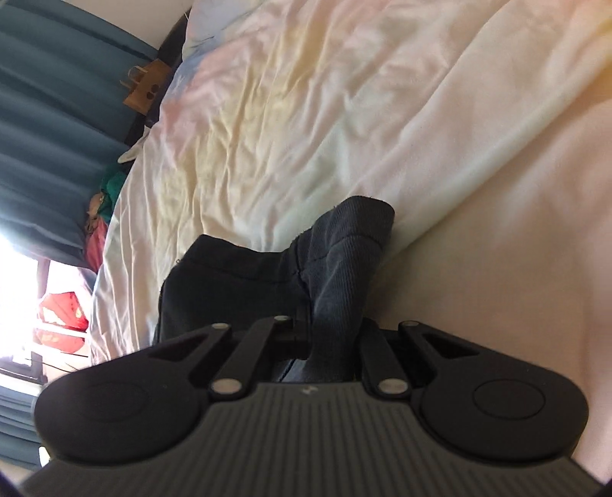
Q1. Would you say the cream sheet at 344,115 or point 264,426 is farther from the camera? Use a full sentence.
A1. Between the cream sheet at 344,115 and point 264,426, the one lying at greater depth is the cream sheet at 344,115.

Q2. Which is at a greater distance from the camera, point 212,161 or point 443,208? Use a full sentence.
A2. Comparing how far point 212,161 and point 443,208 are from the camera, the farther is point 212,161.

Q3. What's the 3D distance point 212,161 to the cream sheet at 344,115, in millimetres? Roughly is fine. Use a full sentence.
A3. The actual distance between point 212,161 and the cream sheet at 344,115 is close to 213 mm.

Q4. I'd like the distance from the camera to point 477,145. Give it in millimetres. Roughly is fine. Use a full sentence.
A4. Relative to the camera, point 477,145 sits at a depth of 119 mm.

